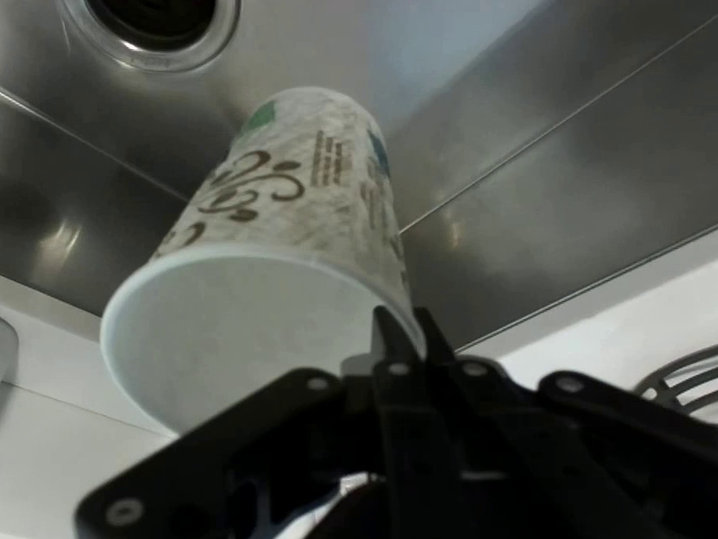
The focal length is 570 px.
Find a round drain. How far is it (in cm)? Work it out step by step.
Position in the image: (157, 34)
Opposite edges: (86, 35), (230, 35)
Apparent size = 230 - 86 = 144 px
Physical size ≈ 10.1 cm
Distance from the camera = focal length · physical size / apparent size = 570 · 10.1 / 144 = 40.0 cm
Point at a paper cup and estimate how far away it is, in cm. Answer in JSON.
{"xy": [202, 308], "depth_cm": 20.2}
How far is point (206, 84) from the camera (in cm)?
42.8
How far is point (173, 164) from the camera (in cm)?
48.3
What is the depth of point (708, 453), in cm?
9.9
